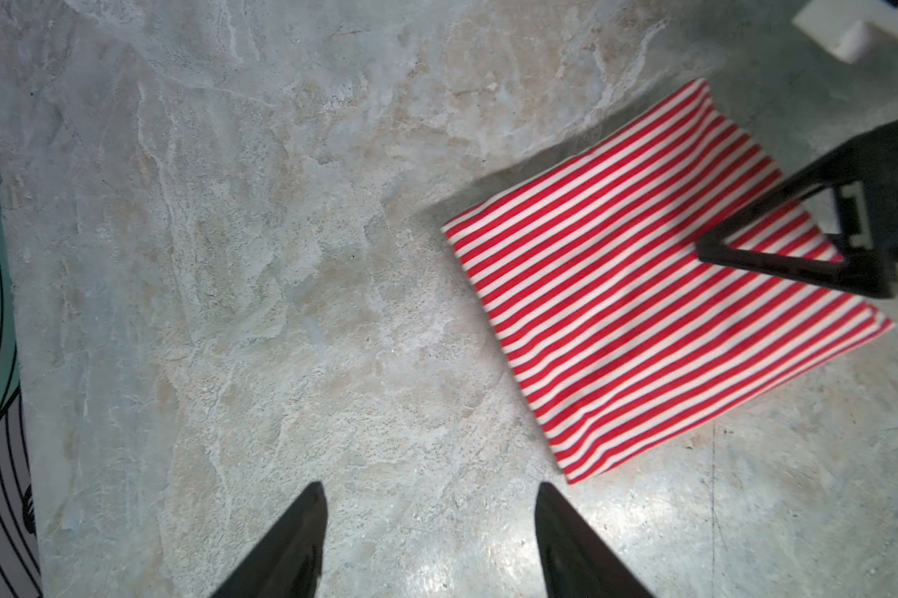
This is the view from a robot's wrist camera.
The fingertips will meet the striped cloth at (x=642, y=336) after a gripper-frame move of 14.3 centimeters to the right, 3.5 centimeters down and 13.0 centimeters forward.
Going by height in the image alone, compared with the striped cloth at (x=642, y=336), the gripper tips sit lower.
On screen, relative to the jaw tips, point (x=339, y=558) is lower.
